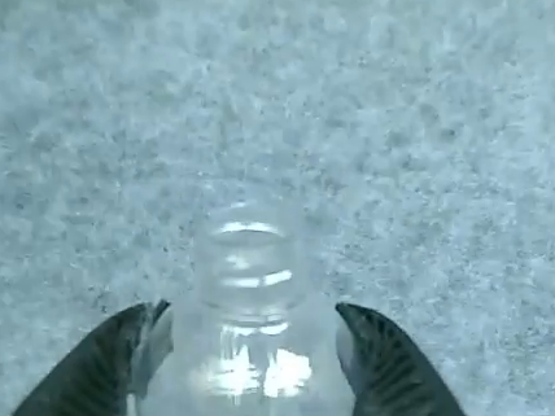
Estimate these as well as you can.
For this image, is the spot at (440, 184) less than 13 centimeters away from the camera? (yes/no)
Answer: No
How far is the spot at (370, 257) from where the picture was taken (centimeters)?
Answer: ~20.0 centimeters
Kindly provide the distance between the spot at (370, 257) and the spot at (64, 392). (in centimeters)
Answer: ~12.7 centimeters
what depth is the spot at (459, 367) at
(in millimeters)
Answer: ~210 millimeters
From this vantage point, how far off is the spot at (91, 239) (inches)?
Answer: ~7.4 inches
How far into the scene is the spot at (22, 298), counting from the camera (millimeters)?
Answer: ~188 millimeters
